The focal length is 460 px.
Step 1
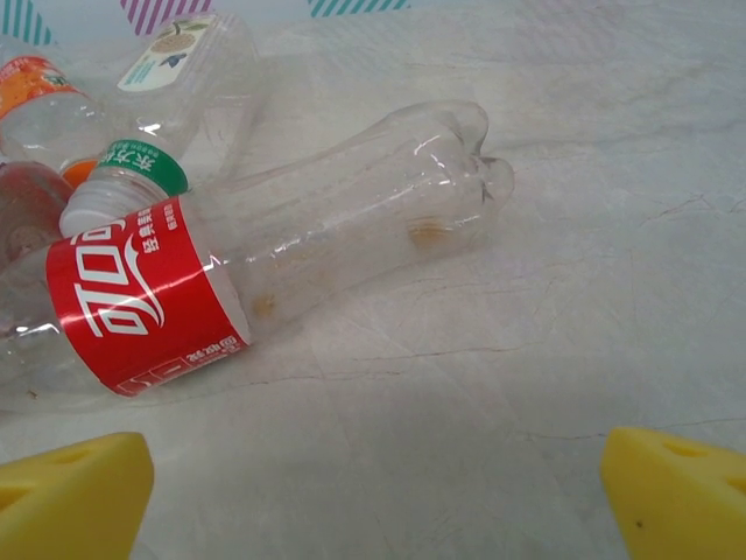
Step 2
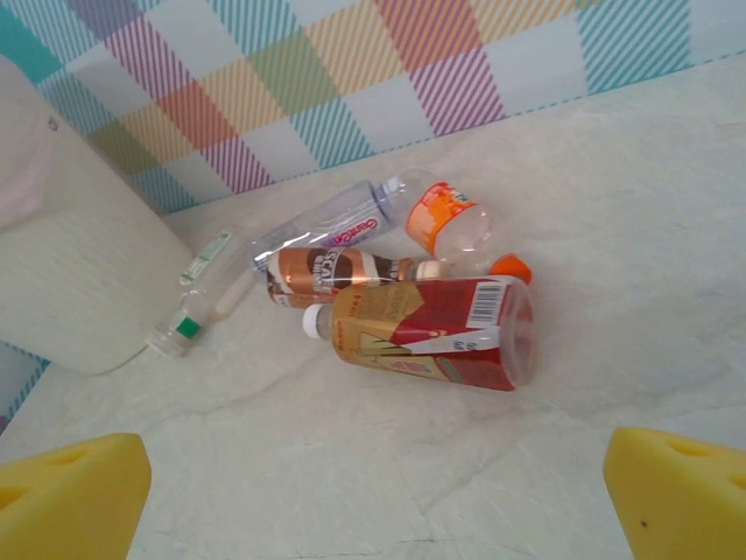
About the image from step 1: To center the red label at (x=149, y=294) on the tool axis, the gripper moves 69 mm to the left and 6 mm up.
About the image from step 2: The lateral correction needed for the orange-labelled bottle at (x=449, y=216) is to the right.
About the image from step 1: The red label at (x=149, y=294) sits 142 mm from the camera.
